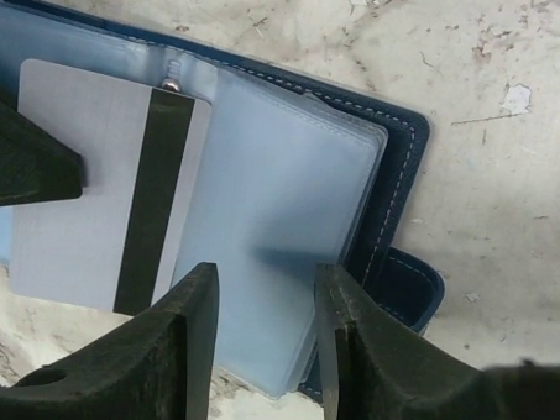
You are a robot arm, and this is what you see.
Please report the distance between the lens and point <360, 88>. about 14.8 centimeters
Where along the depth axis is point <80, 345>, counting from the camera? about 23.0 centimeters
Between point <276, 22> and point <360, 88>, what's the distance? about 3.0 centimeters
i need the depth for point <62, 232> about 17.5 centimeters
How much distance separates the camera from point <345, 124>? about 14.4 centimeters
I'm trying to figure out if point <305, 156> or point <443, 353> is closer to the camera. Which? point <443, 353>
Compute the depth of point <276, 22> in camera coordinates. about 15.0 centimeters
